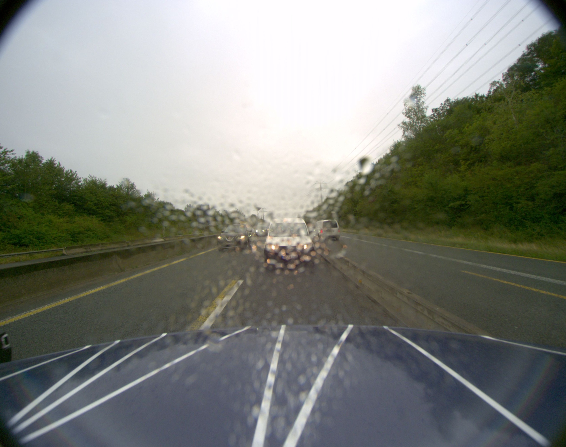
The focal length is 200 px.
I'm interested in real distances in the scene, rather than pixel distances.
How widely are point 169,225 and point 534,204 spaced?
205 ft

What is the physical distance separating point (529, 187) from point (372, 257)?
9717 mm

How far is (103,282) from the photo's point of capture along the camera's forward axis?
630 centimetres

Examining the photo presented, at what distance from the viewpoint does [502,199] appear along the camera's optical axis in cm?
1147

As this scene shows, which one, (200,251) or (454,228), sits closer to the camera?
(200,251)

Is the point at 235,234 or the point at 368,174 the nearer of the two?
the point at 235,234

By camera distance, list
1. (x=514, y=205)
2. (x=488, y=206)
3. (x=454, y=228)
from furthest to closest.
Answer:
(x=454, y=228)
(x=488, y=206)
(x=514, y=205)

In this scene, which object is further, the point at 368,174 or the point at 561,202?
the point at 368,174

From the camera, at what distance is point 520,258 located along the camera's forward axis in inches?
301

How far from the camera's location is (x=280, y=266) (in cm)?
667

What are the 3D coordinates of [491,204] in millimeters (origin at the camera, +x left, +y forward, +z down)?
(-12554, 12022, -1293)

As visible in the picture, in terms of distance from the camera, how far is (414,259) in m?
8.32

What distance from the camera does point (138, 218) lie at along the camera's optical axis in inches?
1698

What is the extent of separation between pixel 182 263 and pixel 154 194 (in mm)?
50218

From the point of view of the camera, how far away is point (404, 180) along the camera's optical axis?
25.6m

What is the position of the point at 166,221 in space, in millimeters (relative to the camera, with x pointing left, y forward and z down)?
(32793, 55354, -1145)

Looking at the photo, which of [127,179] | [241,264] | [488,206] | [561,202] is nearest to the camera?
[241,264]

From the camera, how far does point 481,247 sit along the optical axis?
981 centimetres

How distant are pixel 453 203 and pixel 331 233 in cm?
1009

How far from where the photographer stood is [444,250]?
1028 cm

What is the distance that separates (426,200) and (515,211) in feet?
20.8

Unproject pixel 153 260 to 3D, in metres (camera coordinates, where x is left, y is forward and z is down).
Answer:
(5.99, 9.13, 1.59)

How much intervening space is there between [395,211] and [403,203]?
227 centimetres
